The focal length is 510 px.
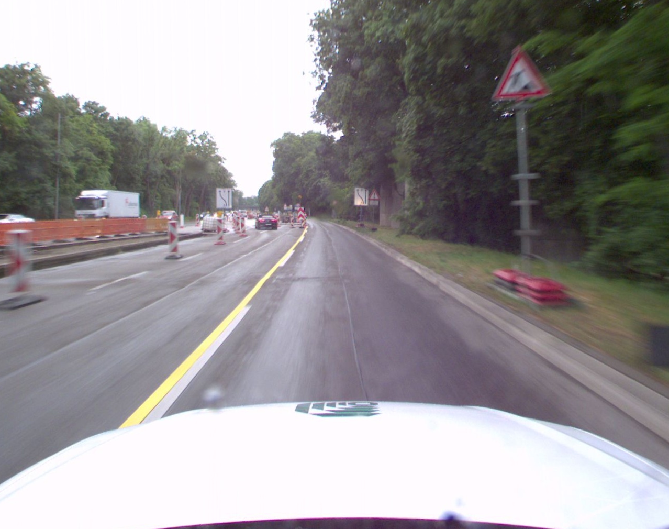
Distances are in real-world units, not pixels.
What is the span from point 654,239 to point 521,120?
5.28 m

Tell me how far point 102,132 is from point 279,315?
61.9 meters

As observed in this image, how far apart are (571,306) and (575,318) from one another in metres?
0.74

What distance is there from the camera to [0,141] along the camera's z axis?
41396 millimetres

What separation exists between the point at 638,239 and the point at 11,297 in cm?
1285

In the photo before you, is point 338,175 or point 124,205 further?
point 338,175

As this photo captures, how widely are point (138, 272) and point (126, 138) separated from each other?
56746 millimetres

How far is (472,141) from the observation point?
18.9 m

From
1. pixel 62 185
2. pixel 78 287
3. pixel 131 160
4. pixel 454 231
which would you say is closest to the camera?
pixel 78 287

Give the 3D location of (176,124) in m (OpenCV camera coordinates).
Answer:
(-22.98, -20.16, 71.93)

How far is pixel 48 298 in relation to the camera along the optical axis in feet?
29.7

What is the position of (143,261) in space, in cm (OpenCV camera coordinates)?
(-593, -12, 1579)

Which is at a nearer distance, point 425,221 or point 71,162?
point 425,221

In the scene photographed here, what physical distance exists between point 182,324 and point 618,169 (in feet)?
37.3

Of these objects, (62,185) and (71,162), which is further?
(71,162)

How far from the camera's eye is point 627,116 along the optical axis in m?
12.1

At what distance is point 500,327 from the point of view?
21.7 feet

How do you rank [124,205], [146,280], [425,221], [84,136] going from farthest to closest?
[84,136] → [124,205] → [425,221] → [146,280]

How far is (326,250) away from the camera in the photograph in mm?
19726

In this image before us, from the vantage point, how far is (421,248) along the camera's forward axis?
17.8m

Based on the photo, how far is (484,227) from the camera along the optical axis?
893 inches

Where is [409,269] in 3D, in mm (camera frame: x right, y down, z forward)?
(1880, 101, 12910)

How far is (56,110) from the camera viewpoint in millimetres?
43008
